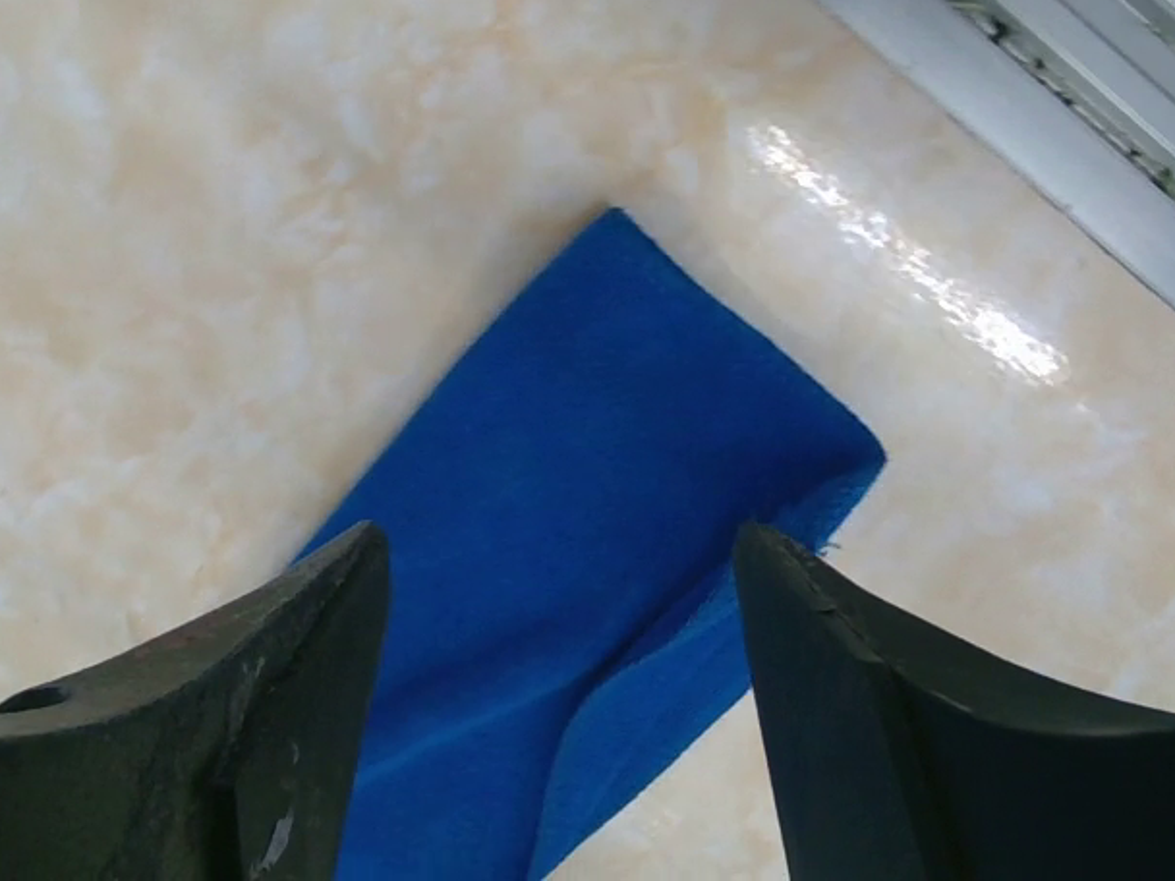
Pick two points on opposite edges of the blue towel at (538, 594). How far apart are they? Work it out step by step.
Real size ~ 12.8 cm
Edges: (382, 456), (696, 734)
Apparent size = sqrt((696 - 382)**2 + (734 - 456)**2) = 419 px
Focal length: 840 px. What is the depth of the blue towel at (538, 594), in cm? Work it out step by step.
Depth = focal length * real size / apparent size = 840 * 12.8 / 419 = 25.7 cm
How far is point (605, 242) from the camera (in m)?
0.22
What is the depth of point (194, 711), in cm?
7.3
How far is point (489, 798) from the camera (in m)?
0.27
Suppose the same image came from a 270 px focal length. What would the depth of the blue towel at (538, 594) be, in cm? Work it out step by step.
Depth = focal length * real size / apparent size = 270 * 12.8 / 419 = 8.2 cm
